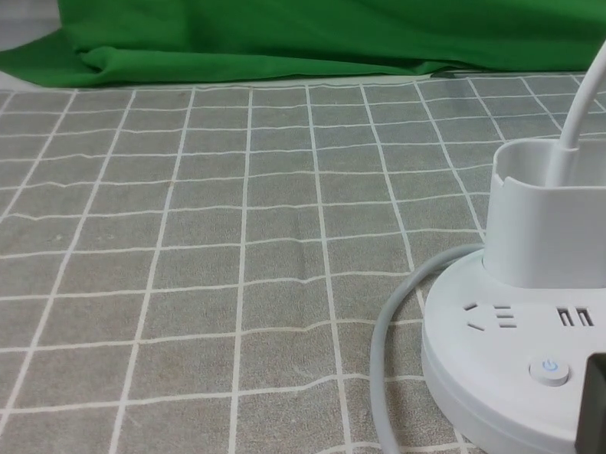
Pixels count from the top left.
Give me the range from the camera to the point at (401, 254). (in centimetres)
Roughly 39.3 cm.
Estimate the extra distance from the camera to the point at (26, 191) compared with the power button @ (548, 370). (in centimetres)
About 20.2 cm further away.
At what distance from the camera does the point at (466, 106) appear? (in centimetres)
About 55.6 cm.
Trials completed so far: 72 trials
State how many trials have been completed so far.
So far, 72 trials have been completed.
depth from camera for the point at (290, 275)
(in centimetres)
The point at (290, 275) sits about 38.3 cm away.
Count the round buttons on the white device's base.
There is one round button on the base.
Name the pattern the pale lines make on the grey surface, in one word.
Grid
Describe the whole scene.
A grey surface crossed by a grid of pale lines fills most of the view, with green fabric along the back. On the right is a white device with a round base, a holder on top and a round button on the base. A pale cable runs from the device across the surface.
